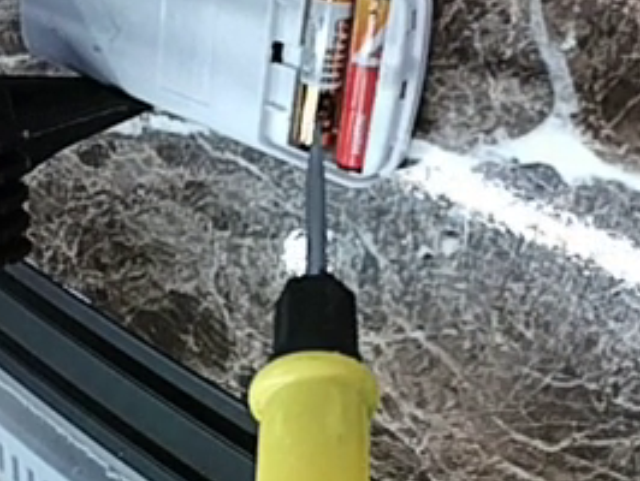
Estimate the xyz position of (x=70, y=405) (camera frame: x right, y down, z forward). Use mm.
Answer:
(-97, 65, 309)

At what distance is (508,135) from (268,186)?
71 mm

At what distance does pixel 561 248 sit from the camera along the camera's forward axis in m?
0.19

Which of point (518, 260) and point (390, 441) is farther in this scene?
point (390, 441)

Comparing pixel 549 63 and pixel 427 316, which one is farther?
pixel 427 316

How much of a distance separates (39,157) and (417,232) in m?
0.10

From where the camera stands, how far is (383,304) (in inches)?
8.56

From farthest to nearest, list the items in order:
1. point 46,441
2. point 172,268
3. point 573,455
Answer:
point 46,441 > point 172,268 > point 573,455

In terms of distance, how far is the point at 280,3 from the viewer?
0.616 ft

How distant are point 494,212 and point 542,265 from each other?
0.056ft

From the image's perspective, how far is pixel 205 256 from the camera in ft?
0.81

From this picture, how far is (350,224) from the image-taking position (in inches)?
8.51

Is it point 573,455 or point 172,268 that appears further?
point 172,268

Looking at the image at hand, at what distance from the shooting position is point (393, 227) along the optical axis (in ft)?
0.69

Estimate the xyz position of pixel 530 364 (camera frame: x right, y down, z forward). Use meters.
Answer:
(0.052, 0.031, 0.199)

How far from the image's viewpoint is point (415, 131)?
0.20m

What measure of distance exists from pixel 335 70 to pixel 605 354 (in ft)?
0.30

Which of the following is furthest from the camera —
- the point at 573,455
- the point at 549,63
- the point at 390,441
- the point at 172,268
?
the point at 172,268

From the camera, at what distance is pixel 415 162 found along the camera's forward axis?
7.89 inches

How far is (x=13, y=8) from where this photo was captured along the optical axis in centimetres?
26.6

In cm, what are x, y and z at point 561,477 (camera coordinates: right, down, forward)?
(6.3, 6.2, 20.3)

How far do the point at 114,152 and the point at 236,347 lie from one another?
0.239 ft

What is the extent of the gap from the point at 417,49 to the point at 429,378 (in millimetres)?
88
